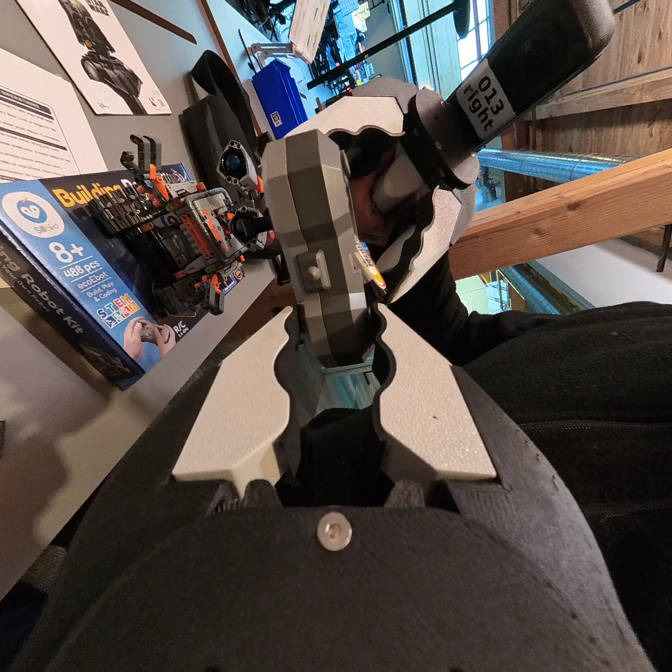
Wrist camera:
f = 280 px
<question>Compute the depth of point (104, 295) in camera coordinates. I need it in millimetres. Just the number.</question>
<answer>327</answer>
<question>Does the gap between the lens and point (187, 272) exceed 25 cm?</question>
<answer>Yes.</answer>
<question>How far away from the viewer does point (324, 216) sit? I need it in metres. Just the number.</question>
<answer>0.111</answer>
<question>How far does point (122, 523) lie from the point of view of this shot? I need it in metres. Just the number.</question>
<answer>0.054</answer>
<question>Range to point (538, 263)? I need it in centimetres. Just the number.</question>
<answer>312.8</answer>
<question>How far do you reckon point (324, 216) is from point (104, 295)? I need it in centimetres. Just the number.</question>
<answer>34.1</answer>
